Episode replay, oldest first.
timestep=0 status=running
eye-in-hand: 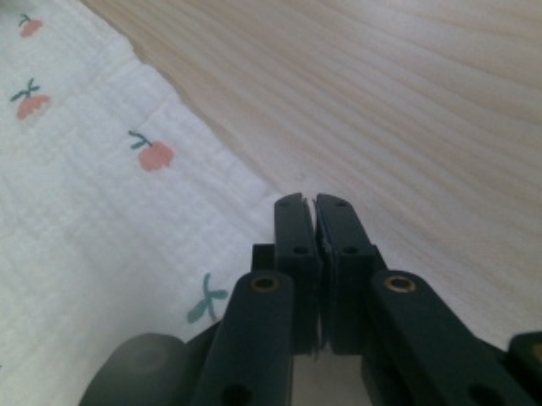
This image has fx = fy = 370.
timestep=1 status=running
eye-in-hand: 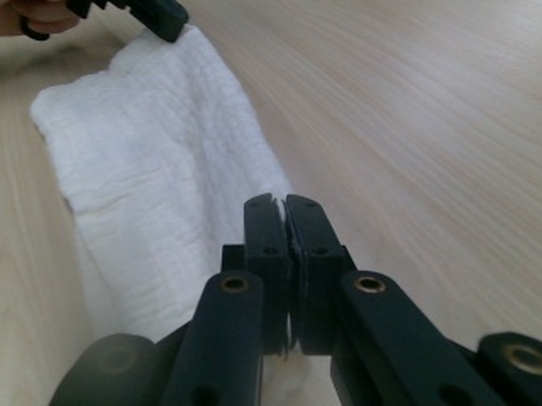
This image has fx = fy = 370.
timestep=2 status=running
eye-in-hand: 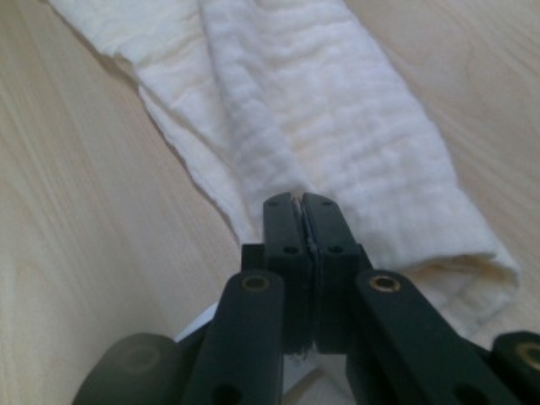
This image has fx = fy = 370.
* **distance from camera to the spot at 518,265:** 0.101 meters
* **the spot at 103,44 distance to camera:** 0.165 meters
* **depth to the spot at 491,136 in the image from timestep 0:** 0.117 meters
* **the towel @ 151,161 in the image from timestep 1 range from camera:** 0.235 meters
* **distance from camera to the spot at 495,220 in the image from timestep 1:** 0.193 meters
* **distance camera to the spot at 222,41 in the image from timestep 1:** 0.324 meters
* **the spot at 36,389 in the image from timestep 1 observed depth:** 0.155 meters
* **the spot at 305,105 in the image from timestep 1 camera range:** 0.260 meters
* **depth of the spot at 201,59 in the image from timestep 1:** 0.259 meters
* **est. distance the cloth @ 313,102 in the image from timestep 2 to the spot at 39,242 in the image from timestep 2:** 0.110 meters
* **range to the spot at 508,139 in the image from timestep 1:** 0.226 meters
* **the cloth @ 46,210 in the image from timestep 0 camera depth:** 0.146 meters
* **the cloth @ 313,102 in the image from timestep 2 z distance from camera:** 0.128 meters
